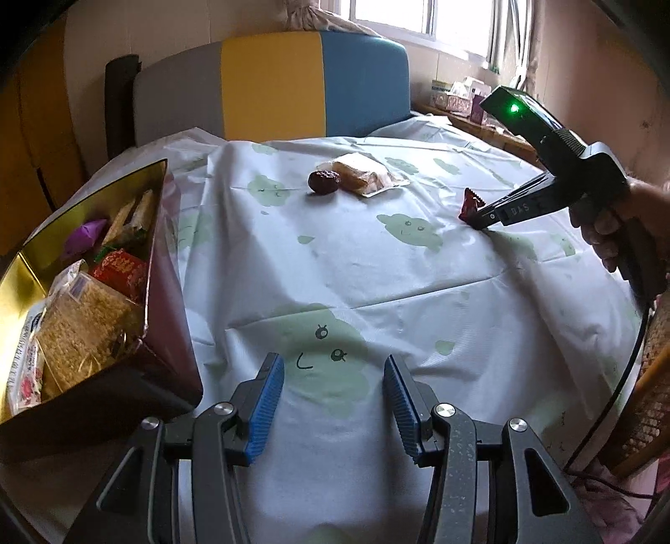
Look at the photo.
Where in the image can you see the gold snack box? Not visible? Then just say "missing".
[161, 268]
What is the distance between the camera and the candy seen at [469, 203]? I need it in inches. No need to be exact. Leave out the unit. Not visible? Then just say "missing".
9
